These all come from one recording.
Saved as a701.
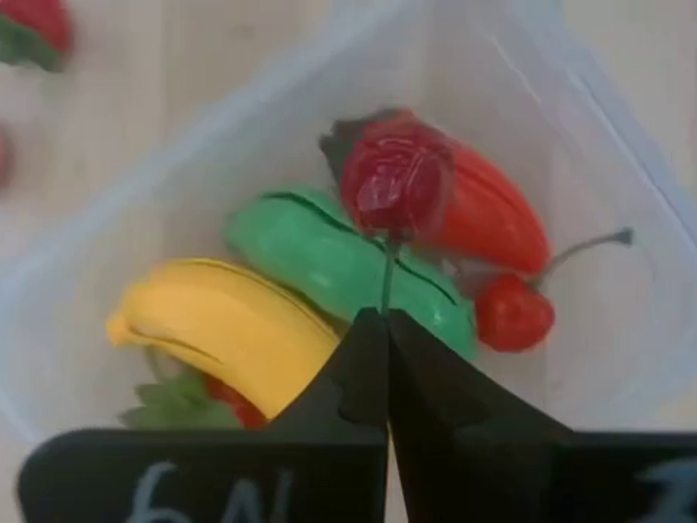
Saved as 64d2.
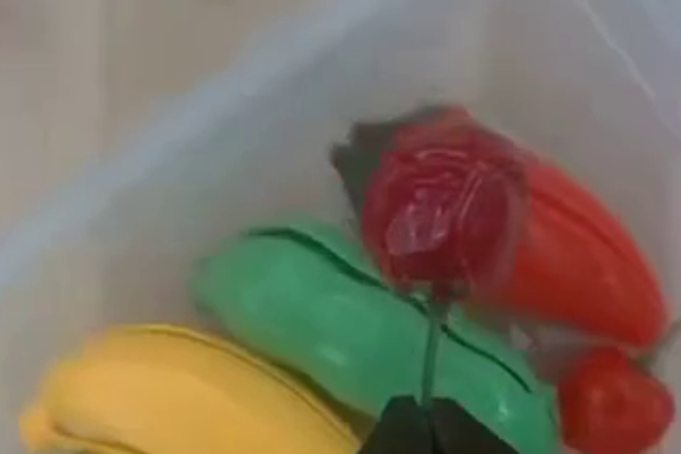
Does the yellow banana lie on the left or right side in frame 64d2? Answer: left
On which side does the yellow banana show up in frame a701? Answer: left
